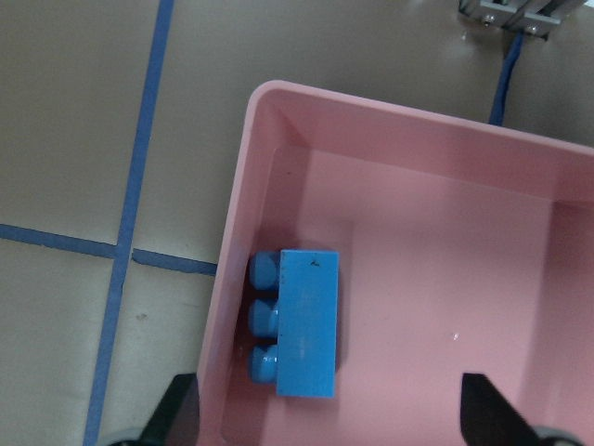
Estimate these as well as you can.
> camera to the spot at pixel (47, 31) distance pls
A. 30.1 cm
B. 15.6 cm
A. 30.1 cm
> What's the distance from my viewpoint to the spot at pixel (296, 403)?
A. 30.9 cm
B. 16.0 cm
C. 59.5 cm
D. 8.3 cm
A. 30.9 cm
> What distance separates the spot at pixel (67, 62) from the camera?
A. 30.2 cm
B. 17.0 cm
A. 30.2 cm
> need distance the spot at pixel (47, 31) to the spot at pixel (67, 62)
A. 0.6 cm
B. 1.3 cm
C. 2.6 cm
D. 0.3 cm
C. 2.6 cm
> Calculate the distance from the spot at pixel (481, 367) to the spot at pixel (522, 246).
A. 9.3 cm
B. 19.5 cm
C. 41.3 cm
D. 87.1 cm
A. 9.3 cm
